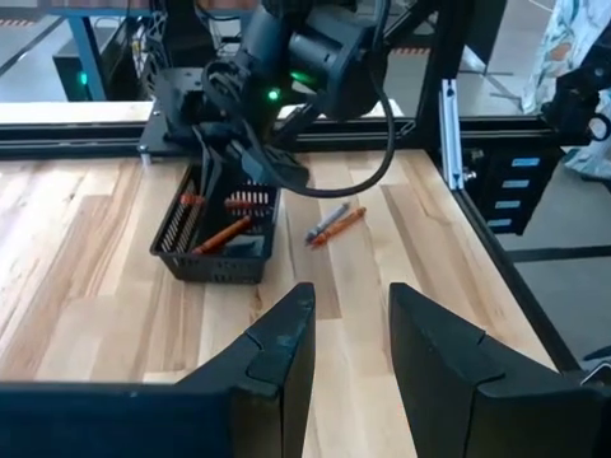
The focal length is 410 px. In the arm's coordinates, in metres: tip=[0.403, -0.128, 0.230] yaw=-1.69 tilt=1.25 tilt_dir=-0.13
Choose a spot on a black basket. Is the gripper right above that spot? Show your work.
Black basket: at (237, 267)
Where the gripper would land: below the image
Error right in the image ≈ -0.083 m
Error up in the image ≈ 0.214 m
Image right, in the arm's axes = (cos(yaw), sin(yaw)) = (cos(-1.69), sin(-1.69)) = (-0.119, -0.993)
Image up, in the arm's axes = (-sin(yaw), cos(yaw)) = (0.993, -0.119)
Move = error right · image right + error up · image up = -0.083 · (-0.119, -0.993) + 0.214 · (0.993, -0.119) = (0.222, 0.057) m
Target = tip + move = (0.403, -0.128) + (0.222, 0.057) = (0.625, -0.071) m
Length of the move = √(0.222² + 0.057²) = 0.229 m
Lined up (within 0.02 m)? 0.229 ≥ 0.02, so no
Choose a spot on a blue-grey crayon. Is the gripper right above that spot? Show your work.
Blue-grey crayon: at (343, 209)
Where the gripper would land: below the image
Error right in the image ≈ 0.025 m
Error up in the image ≈ 0.352 m
Image right, in the arm's axes = (cos(yaw), sin(yaw)) = (cos(-1.69), sin(-1.69)) = (-0.119, -0.993)
Image up, in the arm's axes = (-sin(yaw), cos(yaw)) = (0.993, -0.119)
Move = error right · image right + error up · image up = 0.025 · (-0.119, -0.993) + 0.352 · (0.993, -0.119) = (0.347, -0.067) m
Target = tip + move = (0.403, -0.128) + (0.347, -0.067) = (0.750, -0.195) m
Length of the move = √(0.347² + (-0.067)²) = 0.353 m
Lined up (within 0.02 m)? 0.353 ≥ 0.02, so no
